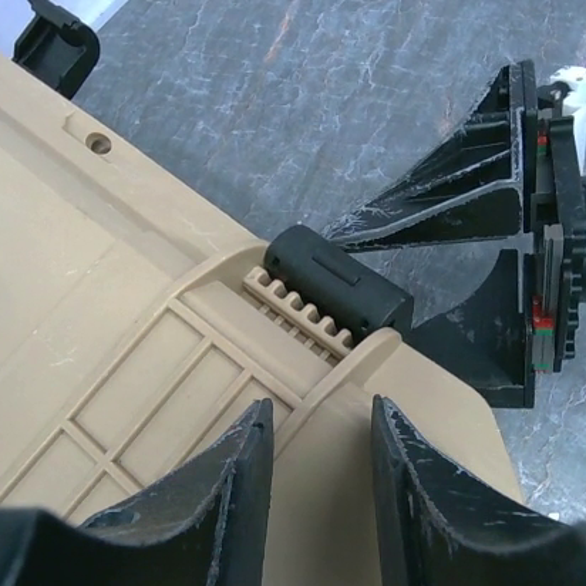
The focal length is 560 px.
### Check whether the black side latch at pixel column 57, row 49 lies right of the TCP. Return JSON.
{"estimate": false}

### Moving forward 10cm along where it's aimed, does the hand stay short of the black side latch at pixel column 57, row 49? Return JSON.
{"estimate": true}

